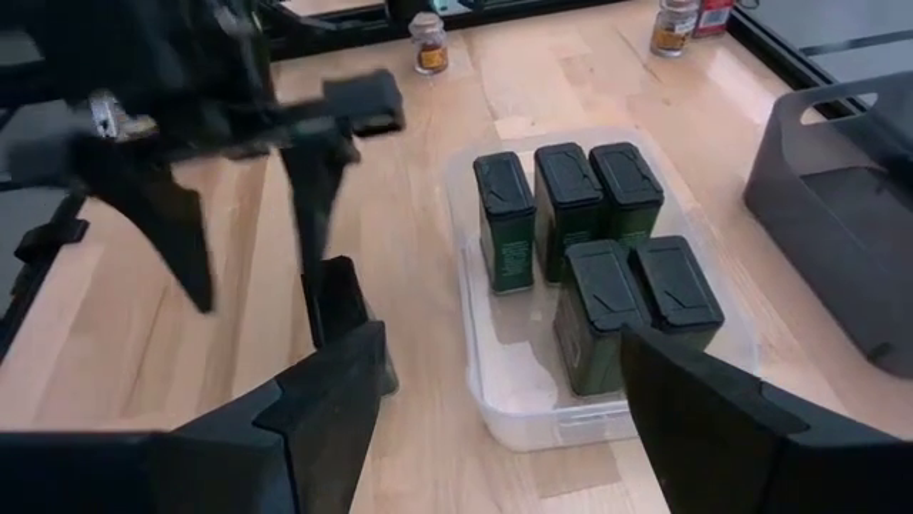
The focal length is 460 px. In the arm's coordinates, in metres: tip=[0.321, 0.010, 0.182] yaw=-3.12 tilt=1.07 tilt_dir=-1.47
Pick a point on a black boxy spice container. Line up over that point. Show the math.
Black boxy spice container: at (632, 190)
Going straight down, the gripper lands at: (527, 512)
Offset right in the image ≈ 0.080 m
Offset up in the image ≈ 0.155 m
Image right, in the arm's axes = (cos(yaw), sin(yaw)) = (cos(-3.12), sin(-3.12)) = (-1.000, -0.022)
Image up, in the arm's axes = (-sin(yaw), cos(yaw)) = (0.022, -1.000)
Move = offset right × image right + offset up × image up = 0.080 × (-1.000, -0.022) + 0.155 × (0.022, -1.000) = (-0.077, -0.157) m
Goal = tip + move = (0.321, 0.010) + (-0.077, -0.157) = (0.244, -0.147) m
Distance to move = √((-0.077)² + (-0.157)²) = 0.175 m
Lined up before the move (within 0.02 m)? 0.175 ≥ 0.02, so no
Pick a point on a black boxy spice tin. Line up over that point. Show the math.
Black boxy spice tin: at (689, 319)
Going straight down, the gripper lands at: (527, 512)
Offset right in the image ≈ 0.086 m
Offset up in the image ≈ 0.064 m
Image right, in the arm's axes = (cos(yaw), sin(yaw)) = (cos(-3.12), sin(-3.12)) = (-1.000, -0.022)
Image up, in the arm's axes = (-sin(yaw), cos(yaw)) = (0.022, -1.000)
Move = offset right × image right + offset up × image up = 0.086 × (-1.000, -0.022) + 0.064 × (0.022, -1.000) = (-0.085, -0.066) m
Goal = tip + move = (0.321, 0.010) + (-0.085, -0.066) = (0.236, -0.056) m
Distance to move = √((-0.085)² + (-0.066)²) = 0.108 m
Lined up before the move (within 0.02 m)? 0.108 ≥ 0.02, so no
